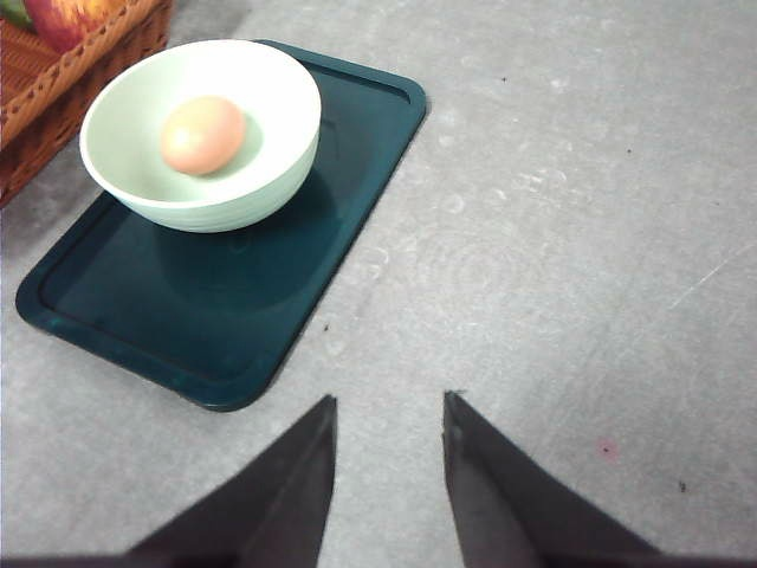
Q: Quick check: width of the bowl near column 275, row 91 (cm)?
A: Roughly 13 centimeters.
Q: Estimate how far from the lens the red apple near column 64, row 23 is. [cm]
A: Close to 36 centimeters.
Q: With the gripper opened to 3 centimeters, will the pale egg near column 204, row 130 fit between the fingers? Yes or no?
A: No
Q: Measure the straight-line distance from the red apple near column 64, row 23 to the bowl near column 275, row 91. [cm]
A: roughly 16 centimeters
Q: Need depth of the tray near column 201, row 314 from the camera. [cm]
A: Maybe 30 centimeters.
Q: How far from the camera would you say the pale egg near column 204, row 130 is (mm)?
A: About 322 millimeters.
